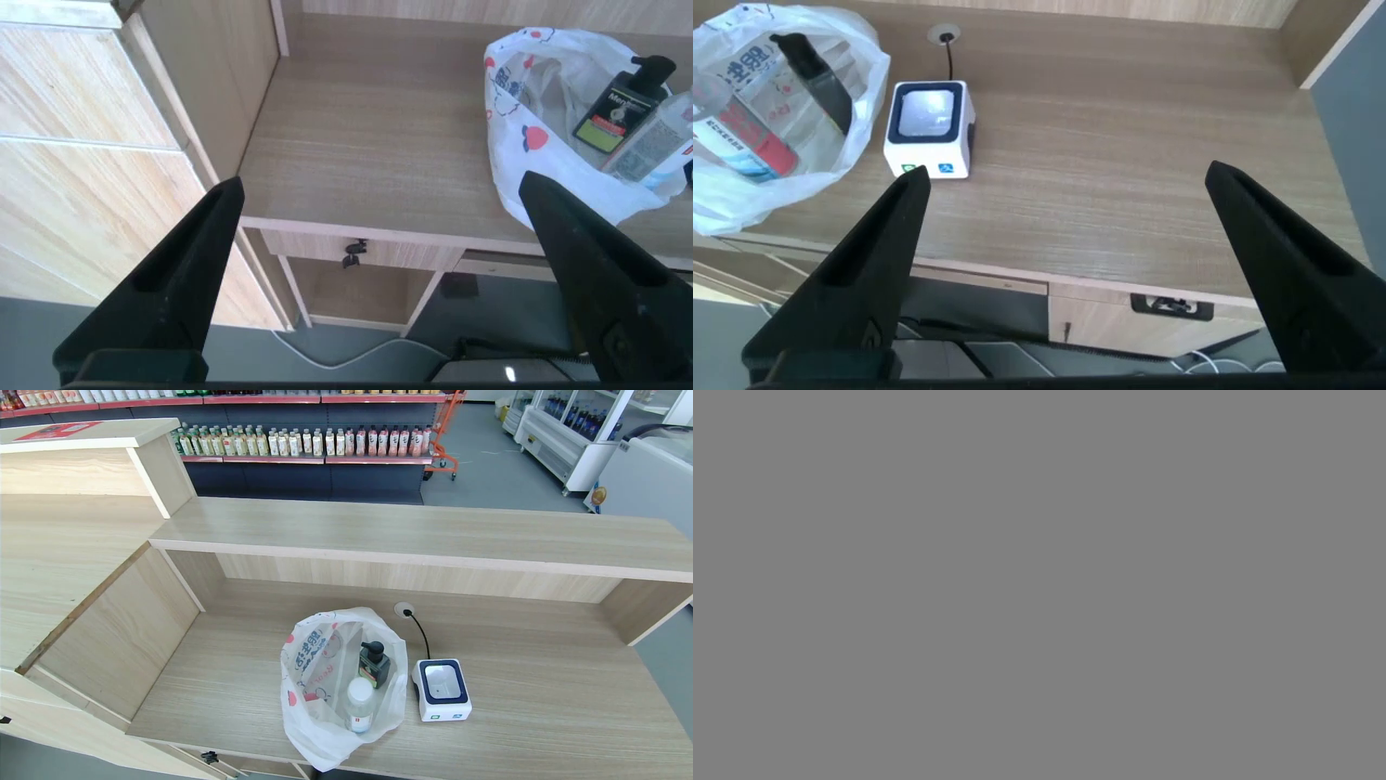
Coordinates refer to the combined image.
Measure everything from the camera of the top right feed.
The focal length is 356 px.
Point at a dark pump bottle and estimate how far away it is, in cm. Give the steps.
Position in the image: (813, 81)
Opposite edges: (806, 88), (830, 69)
Span in the image = sqrt((830 - 806)^2 + (88 - 69)^2) = 31 px
Physical span ≈ 3.8 cm
Depth = focal length * physical span / span in the image = 356 * 3.8 / 31 = 43.6 cm
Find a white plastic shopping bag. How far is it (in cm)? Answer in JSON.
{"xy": [801, 186], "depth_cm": 41.0}
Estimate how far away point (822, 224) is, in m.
0.432
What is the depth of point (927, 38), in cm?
61.2
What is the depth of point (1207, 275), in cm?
40.2
